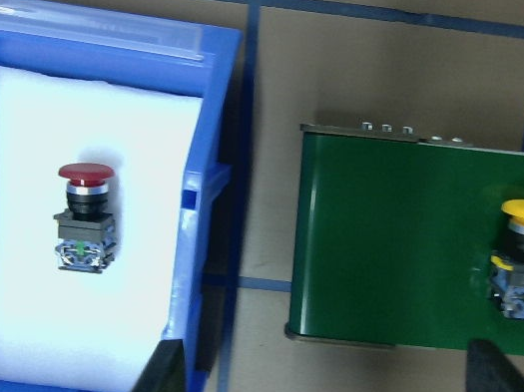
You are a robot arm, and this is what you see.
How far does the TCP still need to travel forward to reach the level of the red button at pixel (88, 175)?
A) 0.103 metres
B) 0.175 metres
B
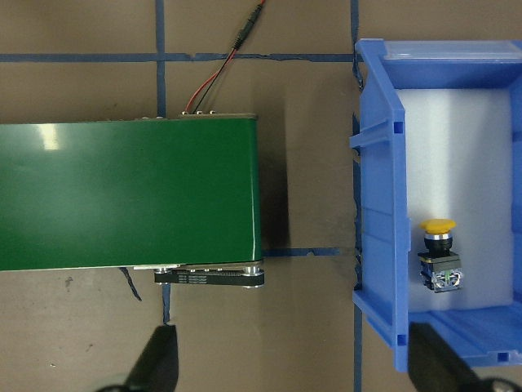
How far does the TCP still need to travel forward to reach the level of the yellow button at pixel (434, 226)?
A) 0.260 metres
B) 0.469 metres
A
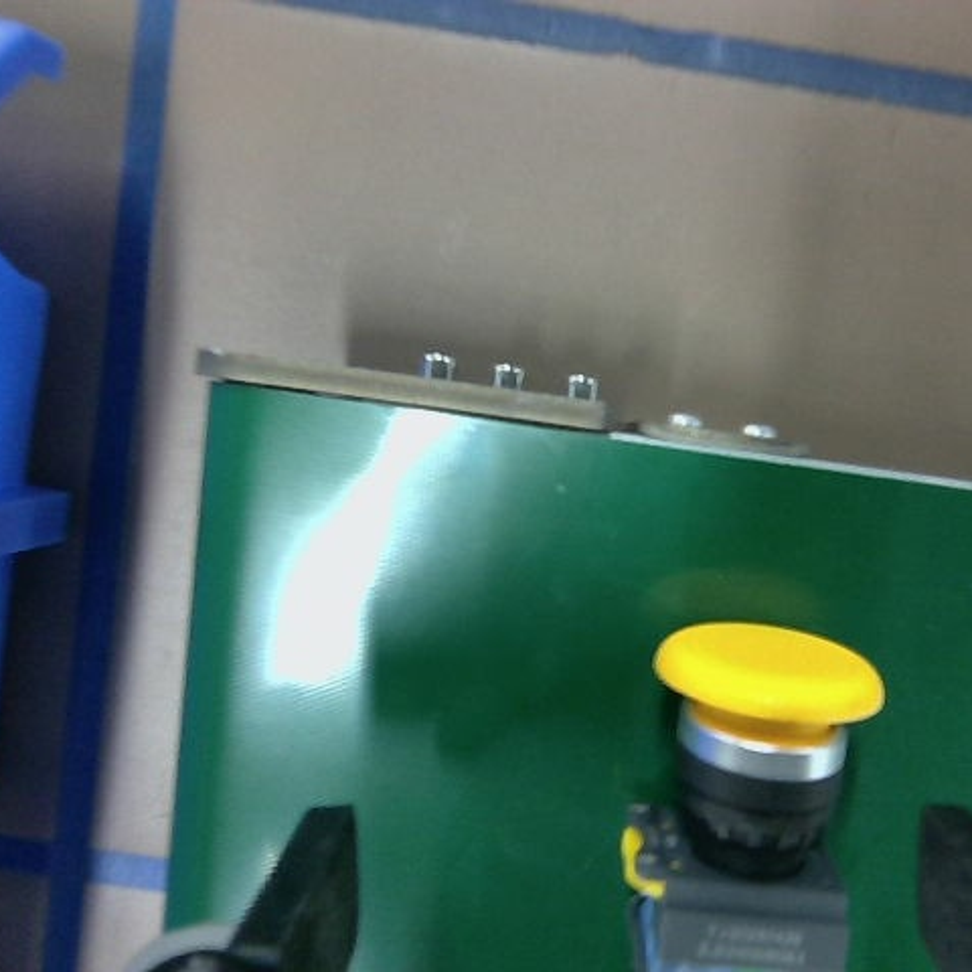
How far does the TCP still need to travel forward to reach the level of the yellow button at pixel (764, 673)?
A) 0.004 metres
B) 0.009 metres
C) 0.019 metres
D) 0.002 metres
C
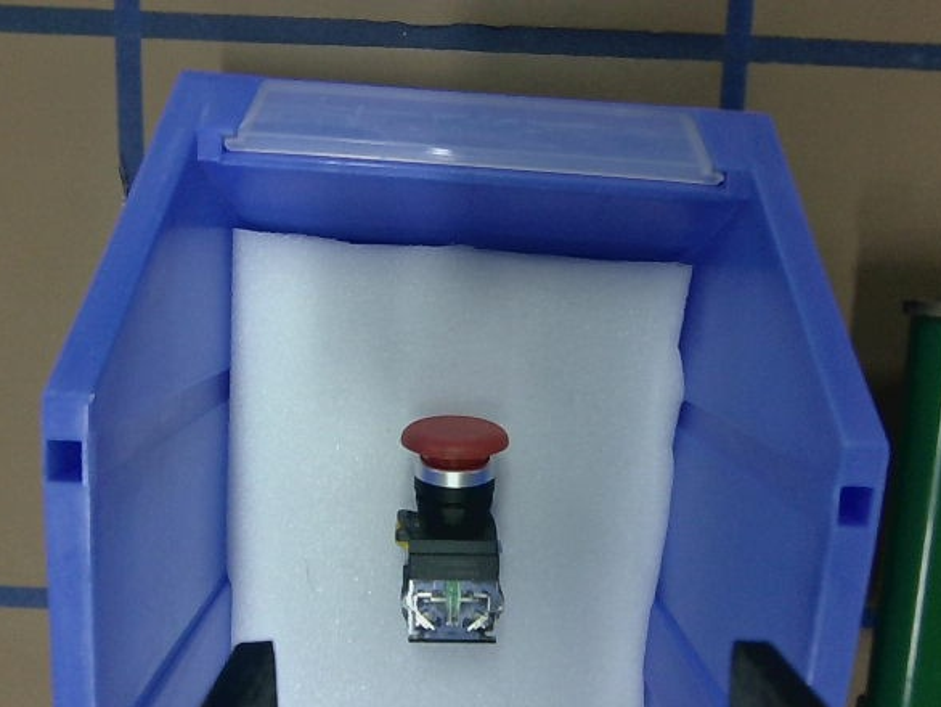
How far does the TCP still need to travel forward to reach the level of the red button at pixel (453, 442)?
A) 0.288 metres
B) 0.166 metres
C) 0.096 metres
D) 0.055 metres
C
